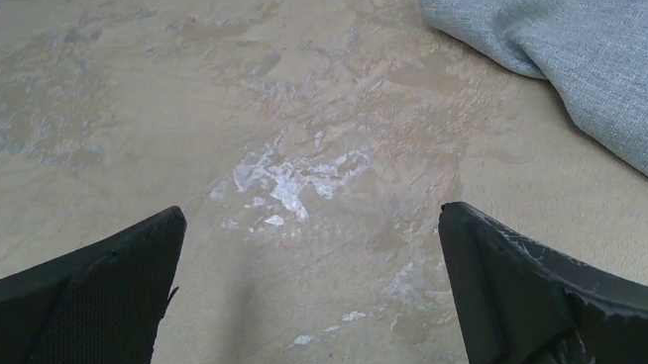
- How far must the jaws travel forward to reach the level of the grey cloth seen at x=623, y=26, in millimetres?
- approx. 95 mm
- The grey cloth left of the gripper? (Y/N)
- N
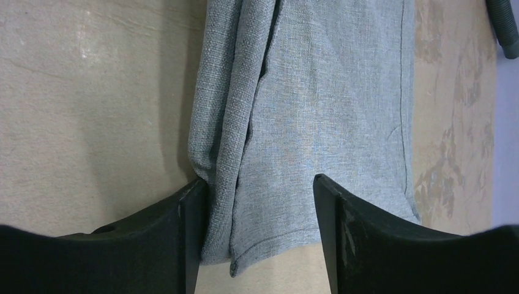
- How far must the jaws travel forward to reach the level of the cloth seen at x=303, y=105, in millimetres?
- approx. 55 mm
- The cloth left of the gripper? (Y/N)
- N
